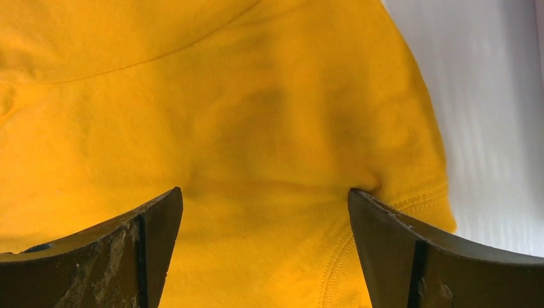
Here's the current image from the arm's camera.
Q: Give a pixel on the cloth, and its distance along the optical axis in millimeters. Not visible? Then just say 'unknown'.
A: [224, 110], 143 millimetres
